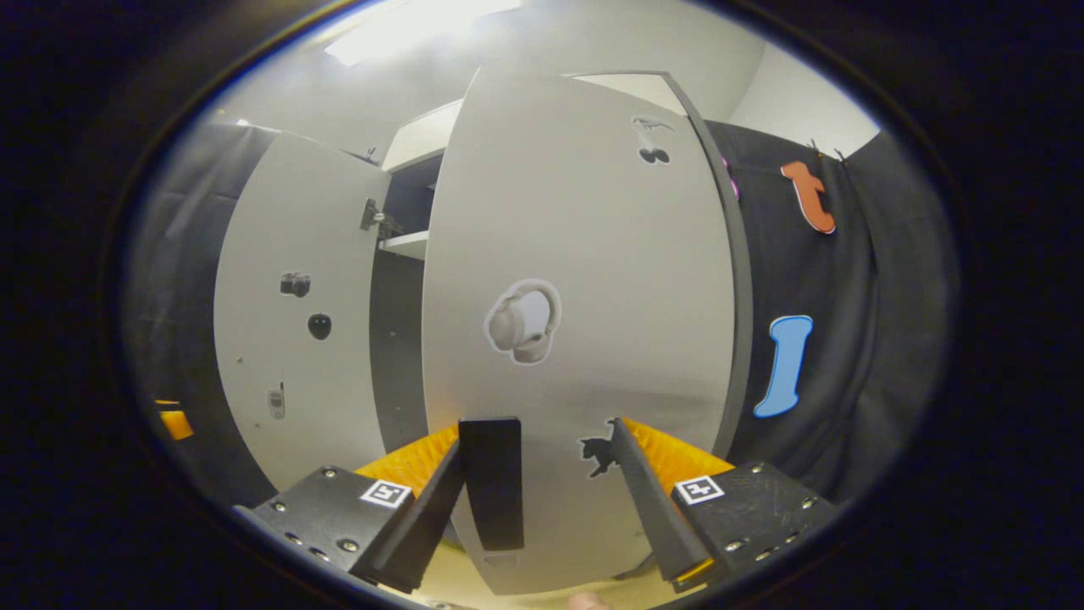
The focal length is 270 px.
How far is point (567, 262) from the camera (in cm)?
14.9
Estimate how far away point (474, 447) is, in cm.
12.2
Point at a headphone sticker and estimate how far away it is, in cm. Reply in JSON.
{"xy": [525, 344], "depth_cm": 14.3}
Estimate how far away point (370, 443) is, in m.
0.334
